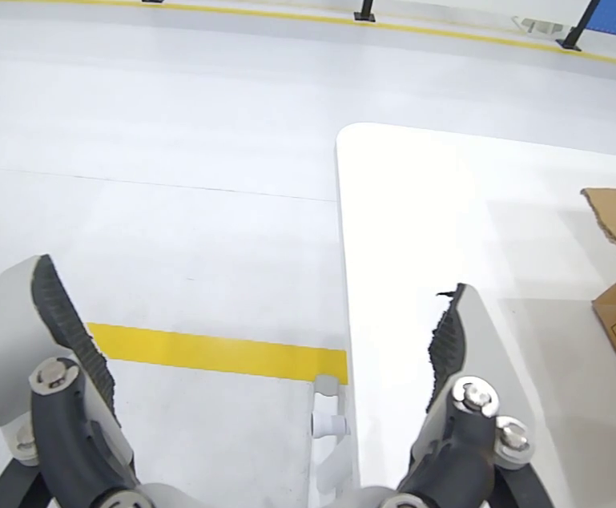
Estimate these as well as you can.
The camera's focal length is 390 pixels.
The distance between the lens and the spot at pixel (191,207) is 129.7cm.
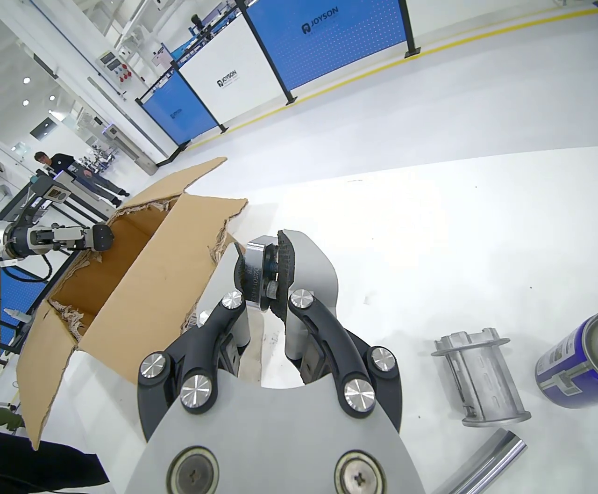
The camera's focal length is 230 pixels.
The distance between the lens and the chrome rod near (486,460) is 13.8cm.
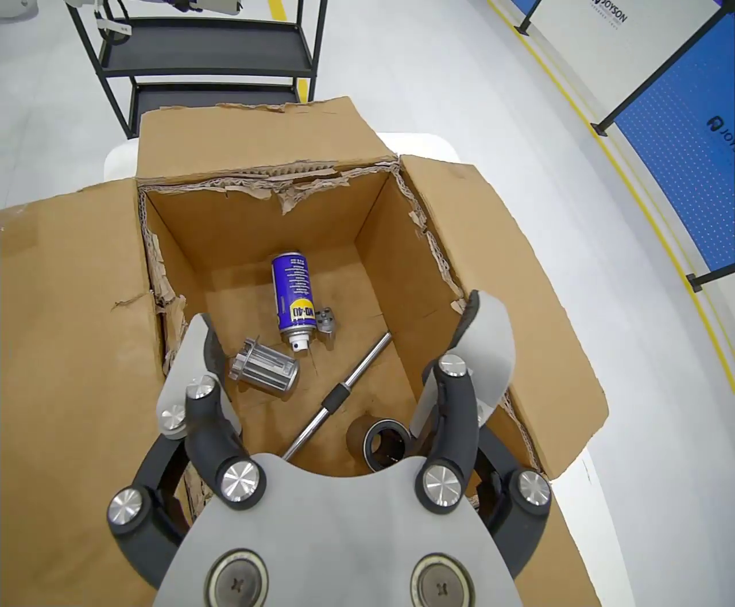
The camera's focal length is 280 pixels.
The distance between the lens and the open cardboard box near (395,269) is 32.7cm.
